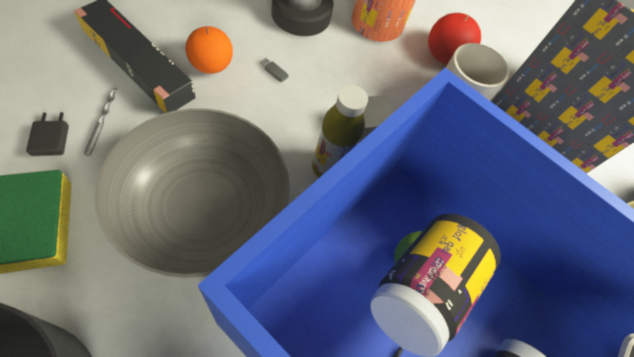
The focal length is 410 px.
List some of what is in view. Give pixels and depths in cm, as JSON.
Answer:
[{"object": "plug", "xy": [274, 70], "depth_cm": 57.5}, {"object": "bottle", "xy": [340, 129], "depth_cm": 41.9}, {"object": "box", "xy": [136, 55], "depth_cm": 51.8}]

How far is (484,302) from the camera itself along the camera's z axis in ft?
1.526

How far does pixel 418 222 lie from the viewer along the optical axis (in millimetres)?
500

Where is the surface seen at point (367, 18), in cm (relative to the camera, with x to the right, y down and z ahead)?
(7.6, -23.9, 60.8)

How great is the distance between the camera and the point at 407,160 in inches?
19.89

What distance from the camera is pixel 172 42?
1.907ft

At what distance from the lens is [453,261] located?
1.088ft

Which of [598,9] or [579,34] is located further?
[579,34]

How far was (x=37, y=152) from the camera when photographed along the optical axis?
465 mm

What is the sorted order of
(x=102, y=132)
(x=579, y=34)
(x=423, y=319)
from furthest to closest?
1. (x=102, y=132)
2. (x=579, y=34)
3. (x=423, y=319)

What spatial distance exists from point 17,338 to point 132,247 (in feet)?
0.422

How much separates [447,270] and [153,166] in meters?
0.340

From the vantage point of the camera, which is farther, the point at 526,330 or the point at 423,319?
the point at 526,330

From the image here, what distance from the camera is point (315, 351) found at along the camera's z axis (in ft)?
1.361

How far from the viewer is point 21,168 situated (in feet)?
1.519

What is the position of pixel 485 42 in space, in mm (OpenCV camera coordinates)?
(282, -228, 679)

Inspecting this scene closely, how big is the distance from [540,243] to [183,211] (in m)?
0.394

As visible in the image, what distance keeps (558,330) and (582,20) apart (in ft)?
1.126
